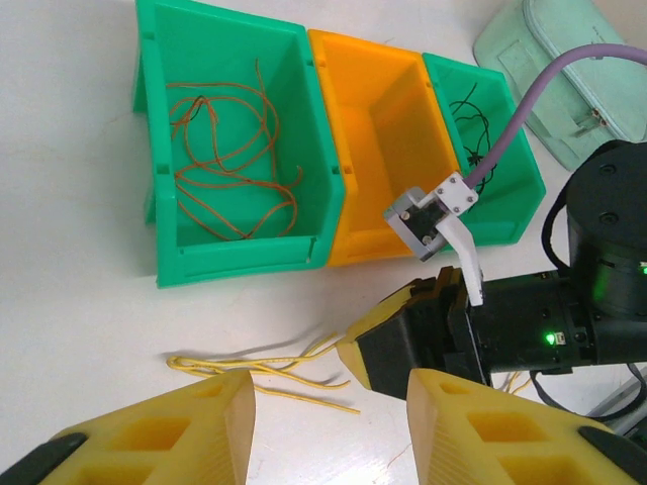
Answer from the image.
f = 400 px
Report the depth value at the spot at column 260, row 119. Report lengths in millimetres.
about 342 mm
What's the spatial distance between the spot at column 67, row 95 and the spot at column 260, row 119? Report lengths in millimetres.
about 142 mm
the spot at column 239, row 49 further from lens than the spot at column 263, row 105
Write 1 for yes and 0 for no.
0
Work out how far the spot at column 67, row 95 is from the camera's viewpoint. Report lengths in millimetres.
about 280 mm
Work out how far the spot at column 161, row 229 is from the camera's viewpoint. Report lengths in millimetres.
about 223 mm
Estimate the extra distance from the camera to the spot at column 407, row 444 compared with the spot at column 623, row 154. Report lengths in millimetres.
about 155 mm
Now find how far the spot at column 623, row 154 is from the spot at column 407, row 444. Report lengths in millimetres.
about 264 mm
